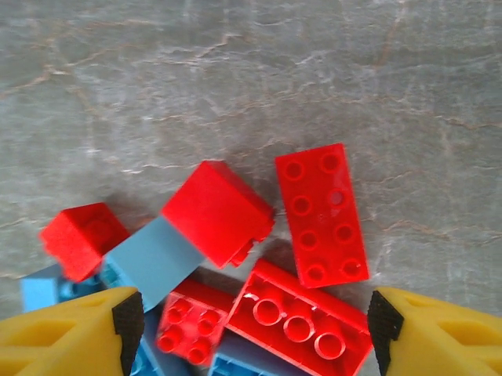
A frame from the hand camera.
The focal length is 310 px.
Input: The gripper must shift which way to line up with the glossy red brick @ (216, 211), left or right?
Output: Hmm, left.
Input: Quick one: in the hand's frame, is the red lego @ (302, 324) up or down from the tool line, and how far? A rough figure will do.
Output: Go 0.05 m down.
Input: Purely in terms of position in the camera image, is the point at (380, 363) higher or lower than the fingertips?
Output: In the camera image, the point at (380, 363) appears lower than the fingertips.
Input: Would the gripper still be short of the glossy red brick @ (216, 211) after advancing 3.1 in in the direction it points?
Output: No
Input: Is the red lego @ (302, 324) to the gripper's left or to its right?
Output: That's right.
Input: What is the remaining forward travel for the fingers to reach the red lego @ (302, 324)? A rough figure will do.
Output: Approx. 0.03 m.
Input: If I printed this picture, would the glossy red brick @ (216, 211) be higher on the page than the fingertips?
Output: Yes.
